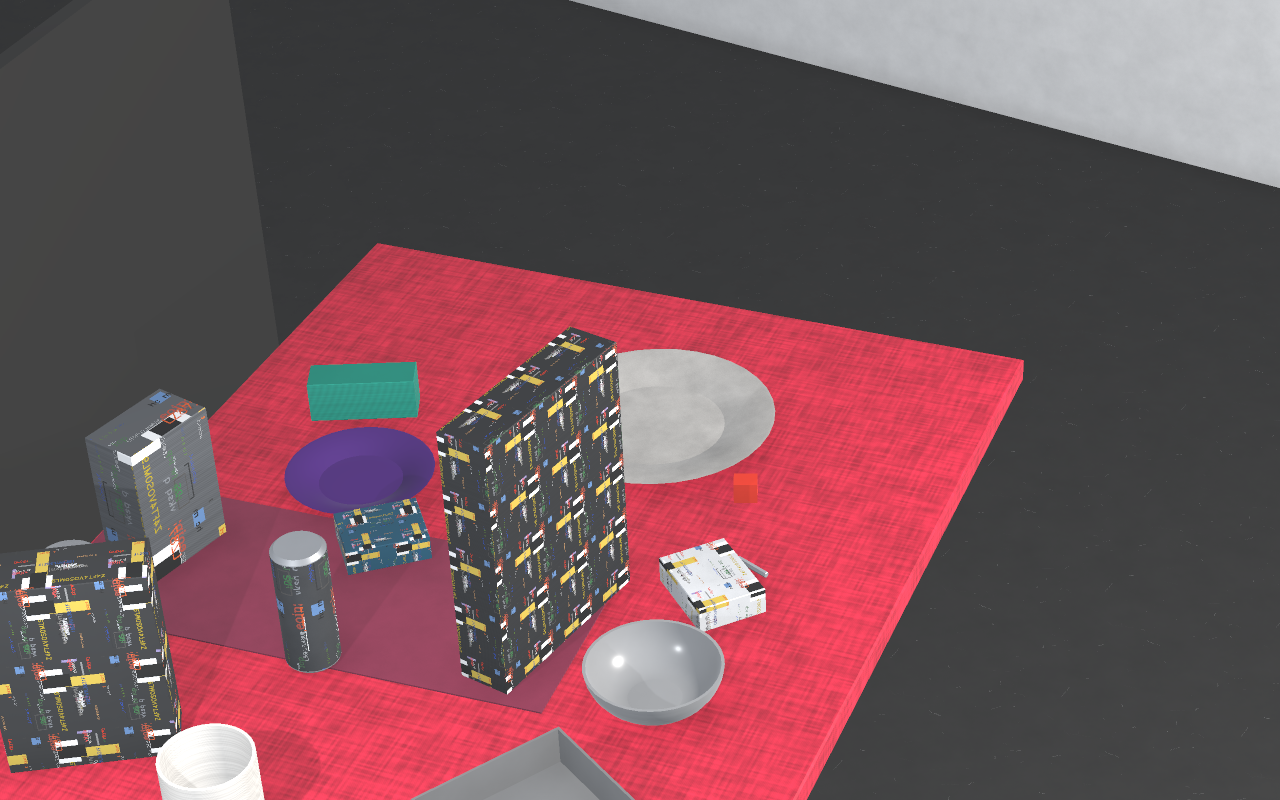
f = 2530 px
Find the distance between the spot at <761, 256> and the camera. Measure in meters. The camera sees the spot at <761, 256> at a depth of 4.50 metres.
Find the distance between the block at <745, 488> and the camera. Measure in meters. The camera sees the block at <745, 488> at a depth of 2.58 metres.
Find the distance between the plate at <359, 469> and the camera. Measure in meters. The camera sees the plate at <359, 469> at a depth of 2.66 metres.
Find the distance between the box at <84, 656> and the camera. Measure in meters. The camera sees the box at <84, 656> at a depth of 2.23 metres.
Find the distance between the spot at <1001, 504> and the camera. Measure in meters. The camera sees the spot at <1001, 504> at a depth of 3.86 metres.
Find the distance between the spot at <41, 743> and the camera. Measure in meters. The camera sees the spot at <41, 743> at a depth of 2.28 metres.
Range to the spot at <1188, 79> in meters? Relative to the camera, the spot at <1188, 79> sits at a depth of 4.63 metres.
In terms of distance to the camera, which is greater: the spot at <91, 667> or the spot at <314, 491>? In this photo, of the spot at <91, 667> and the spot at <314, 491>, the more distant one is the spot at <314, 491>.
